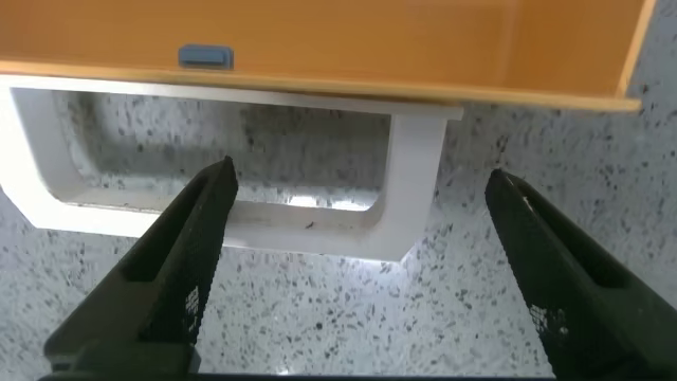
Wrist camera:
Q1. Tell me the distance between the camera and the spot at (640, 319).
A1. About 7.0 cm.

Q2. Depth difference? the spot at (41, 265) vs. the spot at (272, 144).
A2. About 2.9 cm.

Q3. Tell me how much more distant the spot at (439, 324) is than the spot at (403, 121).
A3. About 6.4 cm.

